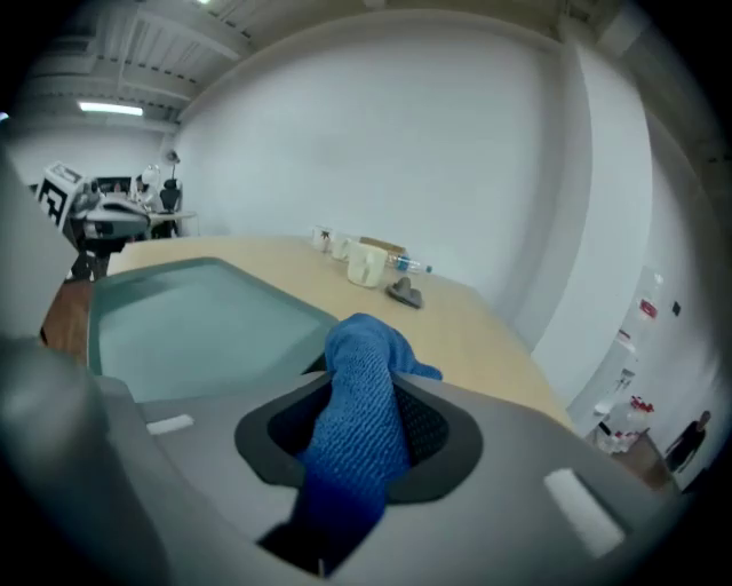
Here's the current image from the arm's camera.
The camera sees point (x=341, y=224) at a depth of 99.3 centimetres.
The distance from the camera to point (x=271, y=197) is 117.5 centimetres.
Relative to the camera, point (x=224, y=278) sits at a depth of 25.9 centimetres.
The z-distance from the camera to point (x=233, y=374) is 11.8 centimetres.
